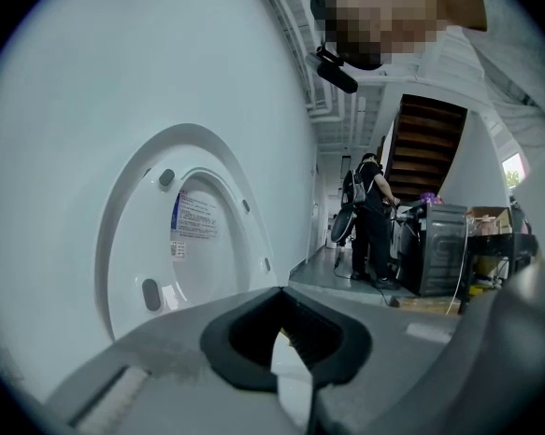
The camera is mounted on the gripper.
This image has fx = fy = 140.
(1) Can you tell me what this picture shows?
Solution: A wide-angle indoor view with a raised white oval seat and lid near a pale wall, and someone in dark clothes standing in the background by a staircase.
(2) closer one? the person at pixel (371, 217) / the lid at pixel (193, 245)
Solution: the lid
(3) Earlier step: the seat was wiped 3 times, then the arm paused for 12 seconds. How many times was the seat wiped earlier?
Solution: 3 times
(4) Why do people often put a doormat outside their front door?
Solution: So people can wipe dirt off their shoes before coming in.
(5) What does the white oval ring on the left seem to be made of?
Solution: Smooth, glossy plastic
